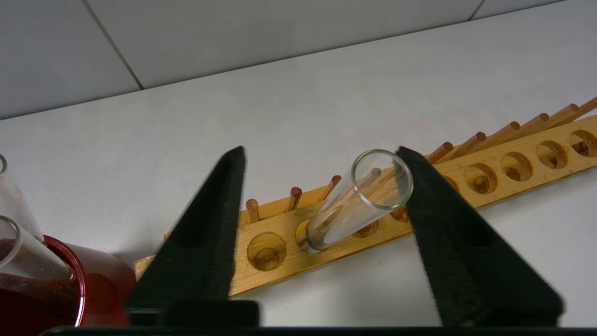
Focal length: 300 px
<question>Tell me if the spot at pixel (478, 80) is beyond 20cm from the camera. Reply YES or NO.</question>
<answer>YES</answer>
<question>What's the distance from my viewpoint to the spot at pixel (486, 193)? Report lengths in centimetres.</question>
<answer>The depth is 20.0cm.</answer>
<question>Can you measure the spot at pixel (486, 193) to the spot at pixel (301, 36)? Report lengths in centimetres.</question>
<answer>Roughly 22.9cm.</answer>
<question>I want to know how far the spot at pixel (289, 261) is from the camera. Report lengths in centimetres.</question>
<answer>Looks like 17.0cm.</answer>
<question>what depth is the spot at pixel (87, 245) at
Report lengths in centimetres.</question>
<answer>Looks like 24.9cm.</answer>
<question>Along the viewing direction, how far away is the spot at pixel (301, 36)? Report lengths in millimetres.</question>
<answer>Looks like 316mm.</answer>
